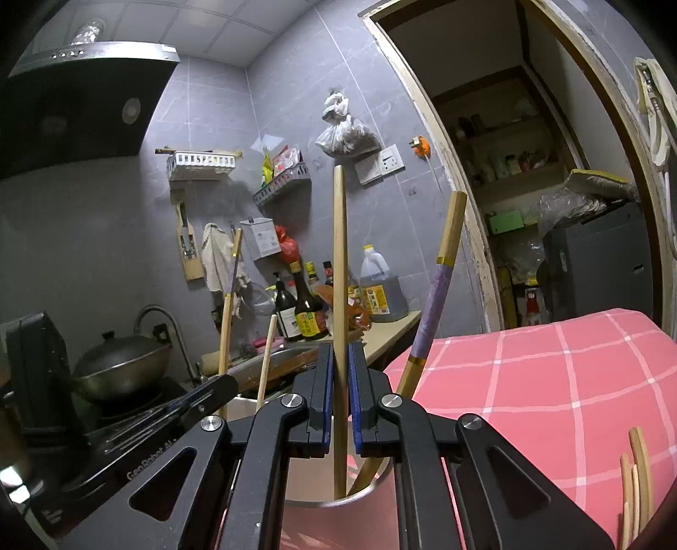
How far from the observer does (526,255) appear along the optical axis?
1.510 meters

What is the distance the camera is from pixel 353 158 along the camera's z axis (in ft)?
2.776

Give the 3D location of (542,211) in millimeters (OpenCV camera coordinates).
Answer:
(972, -337, 908)

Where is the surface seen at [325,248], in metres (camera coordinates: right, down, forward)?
(-0.042, -0.133, 1.012)

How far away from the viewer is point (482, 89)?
1389 millimetres

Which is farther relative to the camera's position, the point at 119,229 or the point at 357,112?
the point at 357,112

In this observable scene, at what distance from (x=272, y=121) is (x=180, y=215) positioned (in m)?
0.652

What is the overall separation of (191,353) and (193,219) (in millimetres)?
468

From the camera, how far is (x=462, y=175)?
679mm

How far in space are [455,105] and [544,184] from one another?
935 millimetres

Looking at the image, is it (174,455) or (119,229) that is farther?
(119,229)

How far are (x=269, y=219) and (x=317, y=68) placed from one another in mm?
717

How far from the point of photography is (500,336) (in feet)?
1.209

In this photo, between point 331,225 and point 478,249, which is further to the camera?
point 331,225

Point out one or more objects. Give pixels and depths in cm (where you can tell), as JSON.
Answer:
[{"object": "pink checked cloth", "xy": [550, 381]}, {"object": "plain wooden stick", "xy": [339, 271]}, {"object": "metal-rimmed cup", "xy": [360, 497], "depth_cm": 6.9}]

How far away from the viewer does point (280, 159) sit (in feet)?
3.202

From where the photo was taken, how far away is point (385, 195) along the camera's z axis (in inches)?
32.12

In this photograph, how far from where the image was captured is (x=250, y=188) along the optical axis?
3.445 feet
